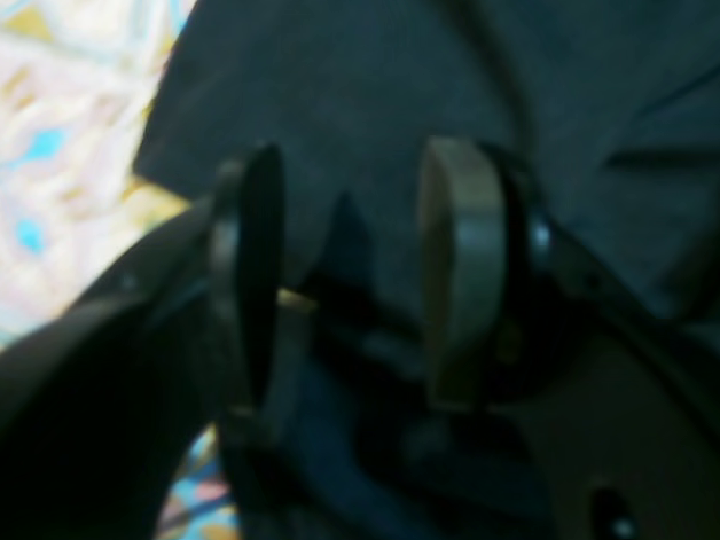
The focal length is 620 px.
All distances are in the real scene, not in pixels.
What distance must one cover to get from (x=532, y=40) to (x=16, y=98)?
0.165 meters

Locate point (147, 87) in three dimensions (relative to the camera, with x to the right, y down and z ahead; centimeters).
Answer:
(-6.7, -5.8, 19.5)

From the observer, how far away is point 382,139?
0.180 metres

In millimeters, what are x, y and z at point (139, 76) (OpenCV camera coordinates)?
(-70, -62, 195)

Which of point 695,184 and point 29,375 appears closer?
point 29,375

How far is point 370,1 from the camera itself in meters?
0.177

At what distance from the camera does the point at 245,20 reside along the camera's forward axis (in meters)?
0.183

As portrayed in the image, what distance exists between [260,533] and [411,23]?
0.500 feet

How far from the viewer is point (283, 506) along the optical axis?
0.177m

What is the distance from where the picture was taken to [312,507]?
0.173 metres

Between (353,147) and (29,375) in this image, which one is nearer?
(29,375)

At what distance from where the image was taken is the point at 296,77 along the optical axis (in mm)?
183

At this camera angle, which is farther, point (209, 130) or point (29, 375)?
point (209, 130)

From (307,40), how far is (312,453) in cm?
11.7

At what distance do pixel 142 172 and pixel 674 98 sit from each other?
0.518 ft

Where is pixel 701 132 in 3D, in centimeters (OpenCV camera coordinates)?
(9.1, -3.7, 16.1)

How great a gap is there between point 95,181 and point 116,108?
0.025m

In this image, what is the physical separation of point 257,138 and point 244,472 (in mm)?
97

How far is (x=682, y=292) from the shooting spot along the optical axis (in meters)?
0.169

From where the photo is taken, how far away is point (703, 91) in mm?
160

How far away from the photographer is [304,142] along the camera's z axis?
7.27 inches
